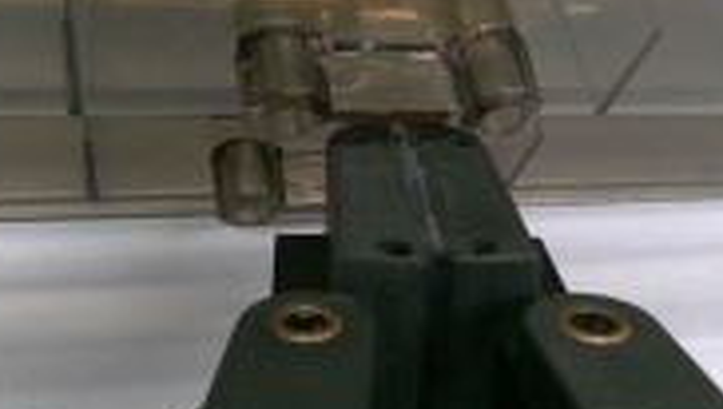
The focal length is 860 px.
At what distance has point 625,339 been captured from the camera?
7.4cm

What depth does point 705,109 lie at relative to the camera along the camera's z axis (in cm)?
11.9

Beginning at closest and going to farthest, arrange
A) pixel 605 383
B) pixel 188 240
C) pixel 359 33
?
pixel 605 383
pixel 359 33
pixel 188 240

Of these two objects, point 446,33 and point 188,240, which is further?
point 188,240

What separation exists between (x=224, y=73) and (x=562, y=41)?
39 millimetres

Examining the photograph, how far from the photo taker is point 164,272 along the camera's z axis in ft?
0.440

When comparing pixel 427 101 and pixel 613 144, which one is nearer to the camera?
pixel 427 101

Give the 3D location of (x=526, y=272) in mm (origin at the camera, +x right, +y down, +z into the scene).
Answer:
(15, 6, 81)

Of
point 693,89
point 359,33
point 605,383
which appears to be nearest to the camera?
point 605,383

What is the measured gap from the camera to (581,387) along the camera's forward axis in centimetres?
6.8

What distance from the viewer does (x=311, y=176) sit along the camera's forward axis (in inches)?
4.76

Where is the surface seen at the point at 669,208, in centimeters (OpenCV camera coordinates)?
(5.6, 0.1, 15.9)

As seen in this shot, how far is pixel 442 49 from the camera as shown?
9.7cm

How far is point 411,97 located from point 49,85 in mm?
40

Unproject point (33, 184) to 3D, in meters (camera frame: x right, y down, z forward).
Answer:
(-0.050, -0.003, 0.130)

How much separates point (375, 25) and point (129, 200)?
2.44 inches

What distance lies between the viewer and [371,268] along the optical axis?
8.0 centimetres

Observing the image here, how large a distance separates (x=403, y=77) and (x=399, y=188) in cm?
1.4

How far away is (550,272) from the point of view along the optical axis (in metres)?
0.089

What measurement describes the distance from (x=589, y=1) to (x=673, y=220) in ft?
0.247

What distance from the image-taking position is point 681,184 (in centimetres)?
15.8

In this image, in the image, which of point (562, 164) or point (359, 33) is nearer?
point (359, 33)

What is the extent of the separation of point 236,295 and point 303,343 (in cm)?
6.5
